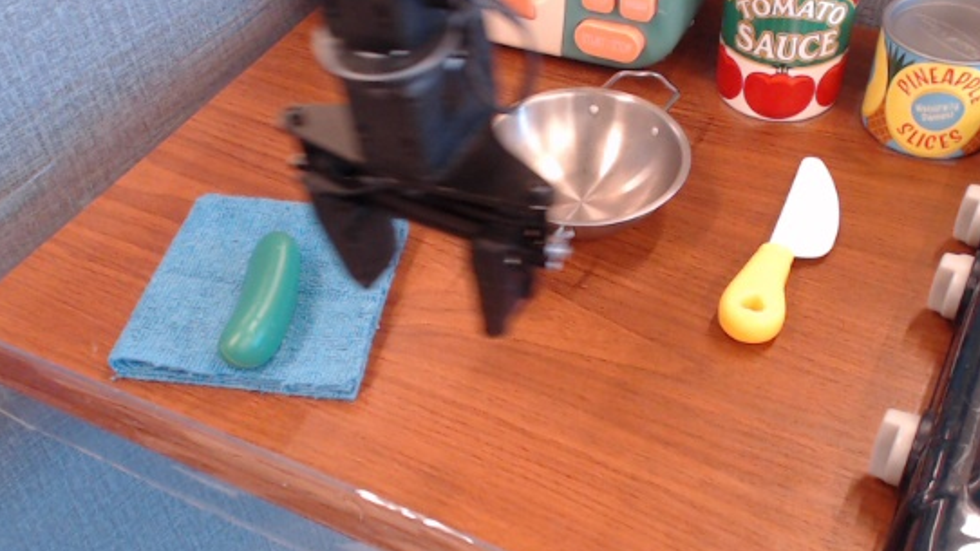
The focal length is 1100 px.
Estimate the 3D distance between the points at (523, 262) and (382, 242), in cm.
7.2
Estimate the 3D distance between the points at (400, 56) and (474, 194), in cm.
4.9
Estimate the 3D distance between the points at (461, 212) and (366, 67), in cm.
6.6
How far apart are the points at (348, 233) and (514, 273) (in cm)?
6.7
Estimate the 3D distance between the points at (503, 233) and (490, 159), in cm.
2.4
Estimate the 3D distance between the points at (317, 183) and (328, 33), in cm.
6.3
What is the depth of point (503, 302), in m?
0.356
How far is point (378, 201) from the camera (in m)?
0.369
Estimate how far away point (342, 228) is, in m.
0.374
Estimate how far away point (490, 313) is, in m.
0.366
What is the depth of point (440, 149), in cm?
33.3
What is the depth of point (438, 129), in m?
0.328
